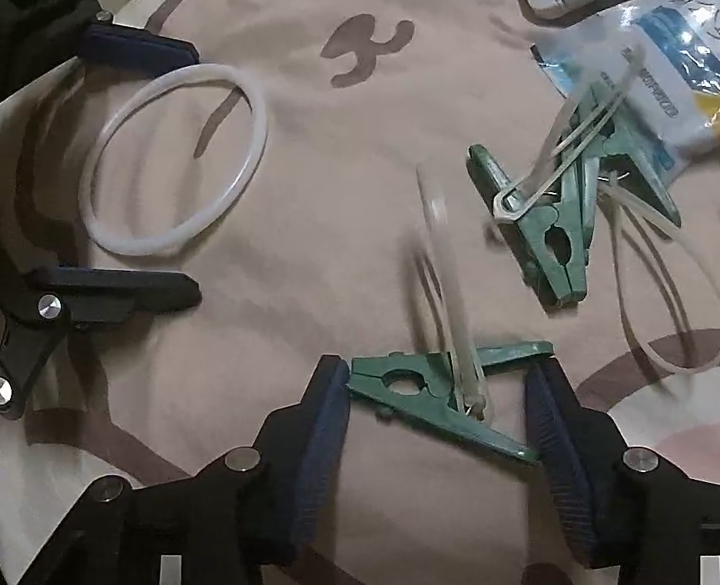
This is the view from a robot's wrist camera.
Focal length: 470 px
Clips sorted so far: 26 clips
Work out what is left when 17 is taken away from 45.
Taking 17 away from 45 leaves 28.
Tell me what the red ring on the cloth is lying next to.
The ring is white, not red; it's by black and blue gripper-like parts.
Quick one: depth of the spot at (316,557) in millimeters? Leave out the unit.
114
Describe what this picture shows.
A black gripper with blue pads is around a green clip on a patterned beige cloth, with a white ring, more green clips and a plastic packet nearby.
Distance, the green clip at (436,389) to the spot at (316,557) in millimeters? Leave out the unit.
58
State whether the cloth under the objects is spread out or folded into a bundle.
The cloth is spread out.
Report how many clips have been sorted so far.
26 clips
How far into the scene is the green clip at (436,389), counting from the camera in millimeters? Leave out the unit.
117
